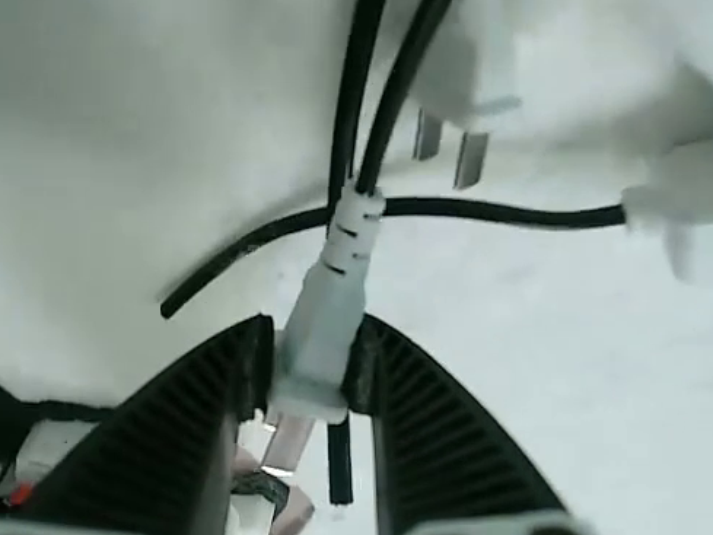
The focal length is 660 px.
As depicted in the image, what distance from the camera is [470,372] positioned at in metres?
0.20

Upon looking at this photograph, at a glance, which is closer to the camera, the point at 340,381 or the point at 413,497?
the point at 413,497

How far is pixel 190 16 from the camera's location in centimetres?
13.4

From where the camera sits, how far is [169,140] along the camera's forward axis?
0.15 meters

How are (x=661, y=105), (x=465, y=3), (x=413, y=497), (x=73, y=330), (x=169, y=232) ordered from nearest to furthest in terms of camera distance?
1. (x=413, y=497)
2. (x=465, y=3)
3. (x=661, y=105)
4. (x=169, y=232)
5. (x=73, y=330)

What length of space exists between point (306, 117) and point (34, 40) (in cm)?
6.2

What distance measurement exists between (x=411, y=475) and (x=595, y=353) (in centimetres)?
11.2

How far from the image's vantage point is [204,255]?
0.586 feet

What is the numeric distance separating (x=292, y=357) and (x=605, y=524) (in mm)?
173

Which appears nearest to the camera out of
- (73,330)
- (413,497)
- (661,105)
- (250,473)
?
(413,497)

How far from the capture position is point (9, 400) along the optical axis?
0.23 m

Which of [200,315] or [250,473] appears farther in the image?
[250,473]

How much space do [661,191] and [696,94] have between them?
2.1cm

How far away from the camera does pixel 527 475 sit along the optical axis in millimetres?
91

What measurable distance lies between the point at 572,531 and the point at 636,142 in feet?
0.30

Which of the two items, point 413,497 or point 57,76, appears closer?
point 413,497

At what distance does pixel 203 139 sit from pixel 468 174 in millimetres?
63

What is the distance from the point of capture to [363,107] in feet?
0.47

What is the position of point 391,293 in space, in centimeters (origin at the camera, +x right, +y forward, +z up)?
(0.9, 18.1, -0.7)

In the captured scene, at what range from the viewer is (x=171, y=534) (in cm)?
8.1

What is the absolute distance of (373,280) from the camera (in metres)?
0.18

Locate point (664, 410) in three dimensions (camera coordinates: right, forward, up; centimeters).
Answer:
(9.0, 20.2, -4.2)

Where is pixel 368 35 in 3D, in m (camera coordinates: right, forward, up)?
(0.002, 0.127, 0.045)
